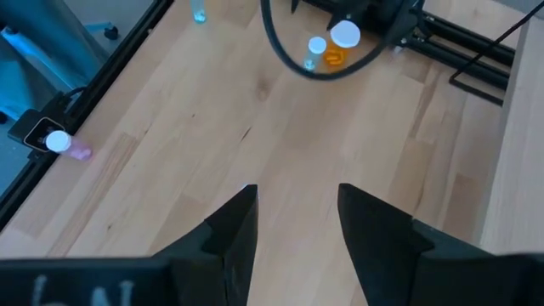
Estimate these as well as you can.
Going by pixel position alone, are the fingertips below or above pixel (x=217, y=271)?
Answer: above
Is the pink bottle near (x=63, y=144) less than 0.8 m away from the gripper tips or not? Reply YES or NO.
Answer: YES
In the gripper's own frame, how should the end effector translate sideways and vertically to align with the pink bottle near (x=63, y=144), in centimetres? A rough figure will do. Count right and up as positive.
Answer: [-28, -6]
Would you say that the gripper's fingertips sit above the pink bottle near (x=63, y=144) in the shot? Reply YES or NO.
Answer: NO
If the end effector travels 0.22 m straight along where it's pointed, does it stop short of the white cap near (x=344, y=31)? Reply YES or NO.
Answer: YES
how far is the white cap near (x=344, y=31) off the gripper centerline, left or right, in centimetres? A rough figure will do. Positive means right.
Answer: 10
